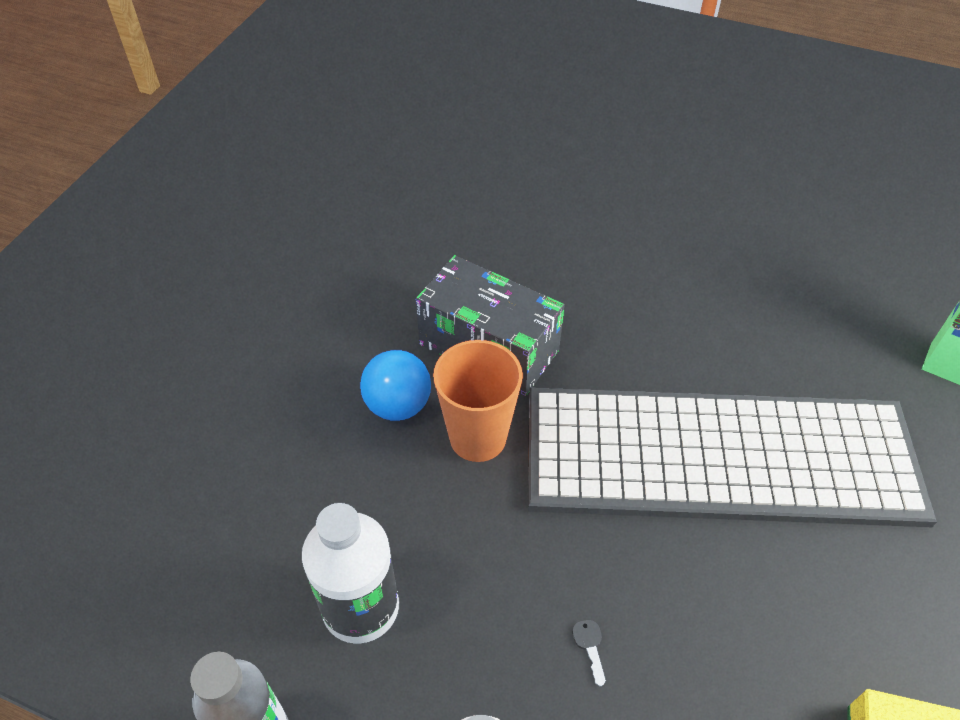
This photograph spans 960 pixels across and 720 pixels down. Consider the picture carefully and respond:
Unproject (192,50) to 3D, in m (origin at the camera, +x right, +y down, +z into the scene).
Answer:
(-0.942, -1.015, 2.842)

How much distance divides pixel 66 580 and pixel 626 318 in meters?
0.587

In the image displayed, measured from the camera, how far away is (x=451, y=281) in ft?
2.800

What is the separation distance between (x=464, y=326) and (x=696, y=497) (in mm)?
265

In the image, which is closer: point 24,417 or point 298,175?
point 24,417

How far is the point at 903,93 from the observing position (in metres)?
1.166

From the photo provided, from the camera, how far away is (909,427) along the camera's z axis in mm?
835

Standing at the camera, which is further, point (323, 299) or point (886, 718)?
point (323, 299)

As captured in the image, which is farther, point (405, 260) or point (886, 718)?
point (405, 260)

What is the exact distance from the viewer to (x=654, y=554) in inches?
29.66

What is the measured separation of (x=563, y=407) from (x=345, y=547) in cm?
29.5

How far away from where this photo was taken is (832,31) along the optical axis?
291.9 centimetres

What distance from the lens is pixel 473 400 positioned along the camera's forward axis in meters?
0.823

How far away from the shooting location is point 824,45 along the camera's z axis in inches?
48.64

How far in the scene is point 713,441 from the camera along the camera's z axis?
805mm

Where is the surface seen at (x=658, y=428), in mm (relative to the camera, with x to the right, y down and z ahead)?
(168, 65, 817)

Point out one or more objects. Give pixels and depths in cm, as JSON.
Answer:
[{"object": "cup", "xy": [478, 387], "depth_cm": 81.1}, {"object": "keyboard", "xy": [724, 457], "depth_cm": 79.8}]

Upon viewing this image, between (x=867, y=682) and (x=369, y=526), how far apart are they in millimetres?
413
